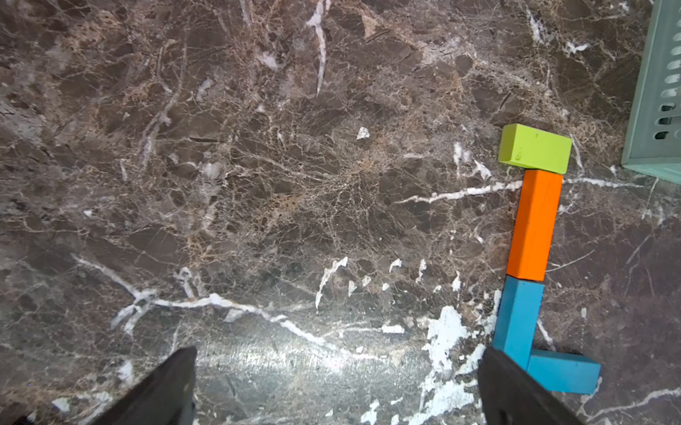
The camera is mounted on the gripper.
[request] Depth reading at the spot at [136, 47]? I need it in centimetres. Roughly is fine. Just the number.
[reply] 18
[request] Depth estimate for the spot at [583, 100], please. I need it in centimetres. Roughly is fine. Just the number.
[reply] 28
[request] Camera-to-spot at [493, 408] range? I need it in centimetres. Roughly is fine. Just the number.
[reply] 10
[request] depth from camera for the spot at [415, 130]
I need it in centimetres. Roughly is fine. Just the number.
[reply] 24
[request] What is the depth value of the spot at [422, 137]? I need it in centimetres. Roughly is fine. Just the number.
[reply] 24
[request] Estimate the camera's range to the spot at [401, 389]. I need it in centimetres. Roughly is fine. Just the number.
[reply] 26
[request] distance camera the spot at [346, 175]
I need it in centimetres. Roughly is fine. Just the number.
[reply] 23
